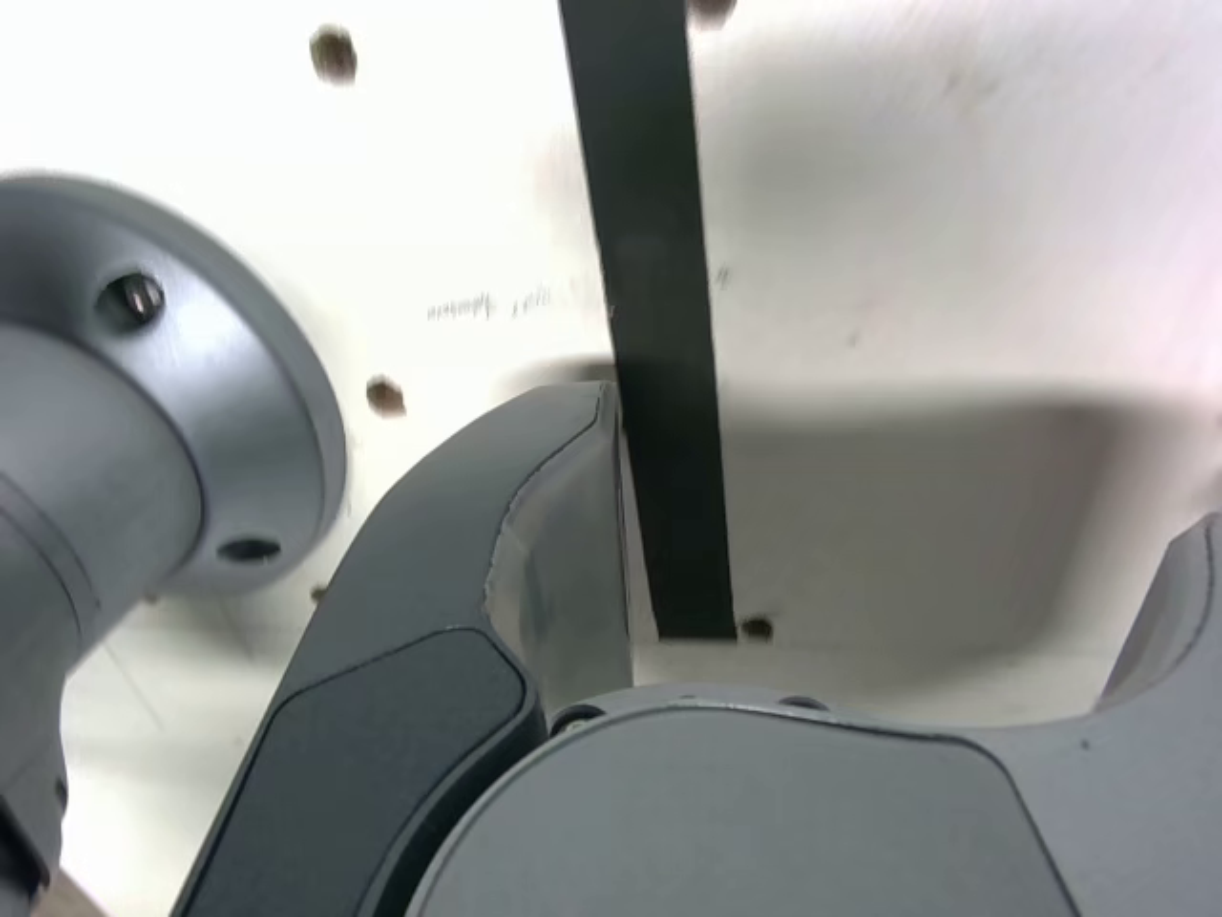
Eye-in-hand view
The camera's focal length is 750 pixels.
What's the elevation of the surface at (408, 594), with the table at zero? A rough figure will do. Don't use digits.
eight centimetres
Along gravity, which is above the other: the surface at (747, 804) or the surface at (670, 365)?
the surface at (747, 804)
